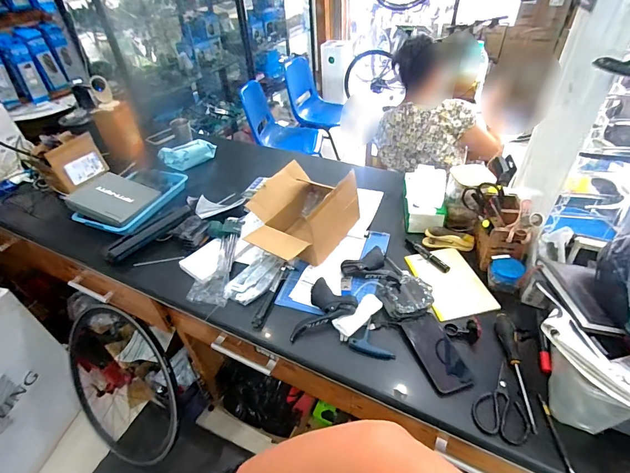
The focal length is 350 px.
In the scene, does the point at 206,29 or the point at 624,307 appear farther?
the point at 206,29

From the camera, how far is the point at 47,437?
4.969ft

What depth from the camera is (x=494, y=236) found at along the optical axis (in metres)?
0.82

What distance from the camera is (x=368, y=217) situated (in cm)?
104.9

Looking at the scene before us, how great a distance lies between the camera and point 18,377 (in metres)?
1.29

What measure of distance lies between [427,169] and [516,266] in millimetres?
422

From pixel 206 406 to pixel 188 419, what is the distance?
126 mm

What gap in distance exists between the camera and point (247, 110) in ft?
8.21

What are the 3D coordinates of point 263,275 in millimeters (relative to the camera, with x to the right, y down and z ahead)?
(-133, 99, 894)

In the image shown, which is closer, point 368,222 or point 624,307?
point 624,307

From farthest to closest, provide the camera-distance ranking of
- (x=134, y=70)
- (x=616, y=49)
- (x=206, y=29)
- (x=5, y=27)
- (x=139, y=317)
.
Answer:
(x=206, y=29)
(x=134, y=70)
(x=5, y=27)
(x=139, y=317)
(x=616, y=49)

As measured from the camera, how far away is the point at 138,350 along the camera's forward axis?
4.644 feet

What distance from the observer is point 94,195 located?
1160 millimetres

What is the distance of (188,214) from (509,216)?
2.897ft

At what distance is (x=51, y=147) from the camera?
124.1 cm

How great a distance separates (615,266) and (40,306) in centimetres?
221.1

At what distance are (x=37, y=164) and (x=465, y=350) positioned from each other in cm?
151.9

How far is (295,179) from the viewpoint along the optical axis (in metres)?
1.00

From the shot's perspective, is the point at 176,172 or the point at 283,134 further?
the point at 283,134

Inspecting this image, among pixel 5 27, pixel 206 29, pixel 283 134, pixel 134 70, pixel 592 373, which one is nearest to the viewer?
pixel 592 373

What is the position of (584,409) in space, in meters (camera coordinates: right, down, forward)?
(0.452, 0.290, 0.584)

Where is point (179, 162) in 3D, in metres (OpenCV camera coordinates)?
(-0.504, -0.273, 1.292)

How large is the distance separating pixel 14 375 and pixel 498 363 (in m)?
1.59
